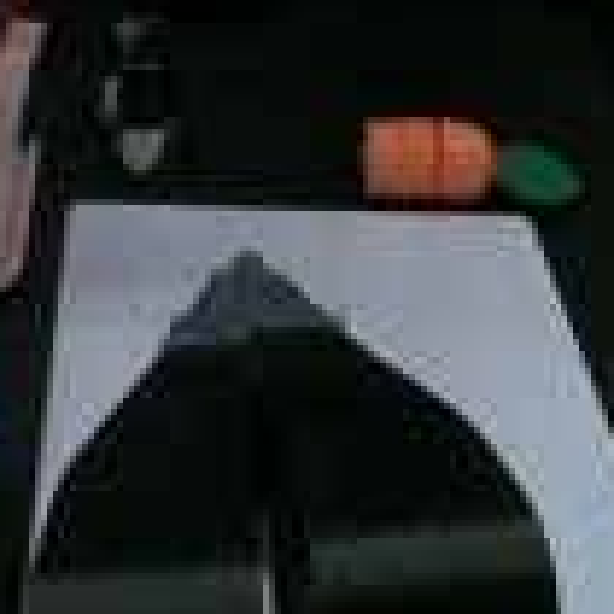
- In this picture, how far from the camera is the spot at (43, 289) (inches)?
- ~17.7 inches
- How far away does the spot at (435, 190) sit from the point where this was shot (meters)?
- ~0.529 meters
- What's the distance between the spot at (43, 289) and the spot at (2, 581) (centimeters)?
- ~13.1 centimeters
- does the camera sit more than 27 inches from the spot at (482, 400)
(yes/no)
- no
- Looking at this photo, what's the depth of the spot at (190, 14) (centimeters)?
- ~64.2 centimeters
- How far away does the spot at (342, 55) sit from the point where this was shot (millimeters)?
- ~619 millimeters
